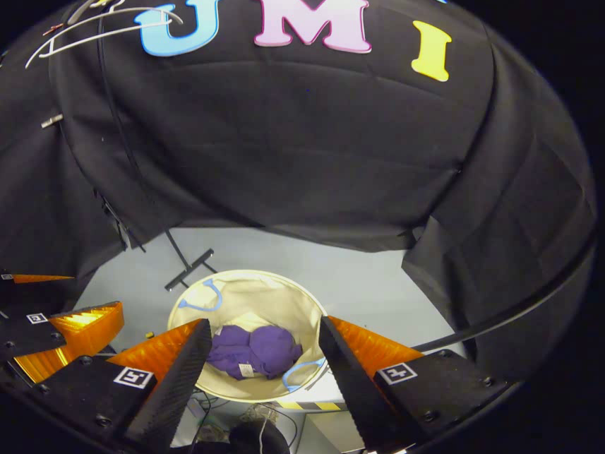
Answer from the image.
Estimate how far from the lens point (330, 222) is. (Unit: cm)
Roughly 109.7 centimeters

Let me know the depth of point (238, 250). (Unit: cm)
Roughly 115.4 centimeters

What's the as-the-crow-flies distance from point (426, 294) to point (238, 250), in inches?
Roughly 41.3 inches

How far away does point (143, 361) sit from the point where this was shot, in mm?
Roughly 69 millimeters

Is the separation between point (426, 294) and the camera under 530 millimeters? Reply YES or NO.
NO

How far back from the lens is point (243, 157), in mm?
Roughly 771 millimeters

